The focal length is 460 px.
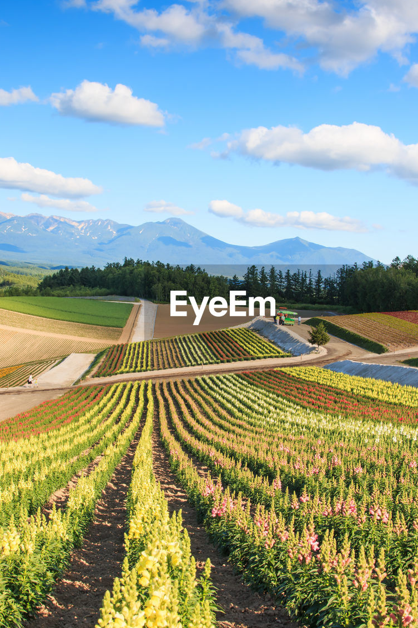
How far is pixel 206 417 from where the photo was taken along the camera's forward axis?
30.5 metres

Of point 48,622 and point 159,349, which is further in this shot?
point 159,349

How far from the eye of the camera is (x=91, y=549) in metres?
11.1

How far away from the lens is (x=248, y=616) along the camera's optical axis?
7.89m

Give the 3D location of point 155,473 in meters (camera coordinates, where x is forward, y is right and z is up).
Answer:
(18.53, -2.14, -6.36)

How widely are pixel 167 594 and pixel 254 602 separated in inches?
166

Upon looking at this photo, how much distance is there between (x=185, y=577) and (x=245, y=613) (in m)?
2.43

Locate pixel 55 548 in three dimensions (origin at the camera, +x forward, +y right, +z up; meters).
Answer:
(9.14, -2.99, -4.59)

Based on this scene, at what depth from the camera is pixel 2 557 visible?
7840 millimetres

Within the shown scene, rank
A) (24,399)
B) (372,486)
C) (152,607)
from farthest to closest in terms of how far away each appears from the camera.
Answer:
1. (24,399)
2. (372,486)
3. (152,607)

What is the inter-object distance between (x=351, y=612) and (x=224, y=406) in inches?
1122

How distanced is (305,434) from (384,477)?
9651mm

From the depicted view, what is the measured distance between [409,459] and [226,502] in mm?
7614

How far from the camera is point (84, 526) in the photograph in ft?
38.7

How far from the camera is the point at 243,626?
7529 mm

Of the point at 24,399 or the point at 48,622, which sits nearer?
the point at 48,622

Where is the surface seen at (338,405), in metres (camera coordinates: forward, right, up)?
(31.34, 8.80, -6.24)

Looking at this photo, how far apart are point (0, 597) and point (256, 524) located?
4.63 meters

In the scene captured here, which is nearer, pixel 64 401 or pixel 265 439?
pixel 265 439

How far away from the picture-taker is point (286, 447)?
18.1m

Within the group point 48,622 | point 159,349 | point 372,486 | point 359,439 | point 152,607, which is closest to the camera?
point 152,607

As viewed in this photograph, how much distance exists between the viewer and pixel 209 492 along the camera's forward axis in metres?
12.2

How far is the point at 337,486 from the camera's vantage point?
1265 centimetres
